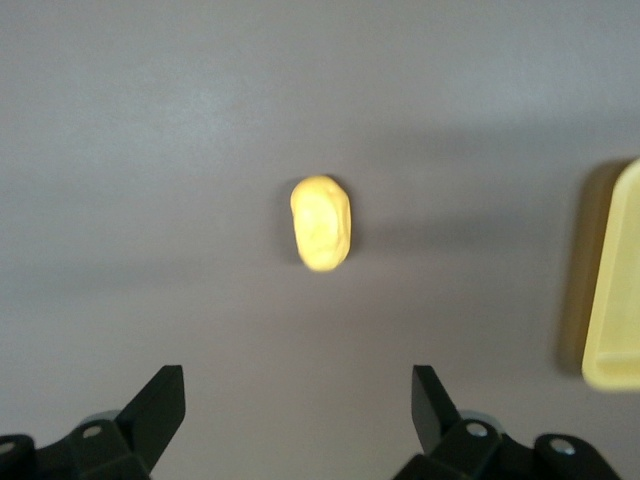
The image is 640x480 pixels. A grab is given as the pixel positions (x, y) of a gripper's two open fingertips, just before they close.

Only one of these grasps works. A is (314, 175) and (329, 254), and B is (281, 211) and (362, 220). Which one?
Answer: B

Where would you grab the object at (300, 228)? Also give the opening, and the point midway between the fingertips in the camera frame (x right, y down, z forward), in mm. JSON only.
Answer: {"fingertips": [[286, 225], [361, 214]], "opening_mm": 77, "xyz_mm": [0, -25, 394]}

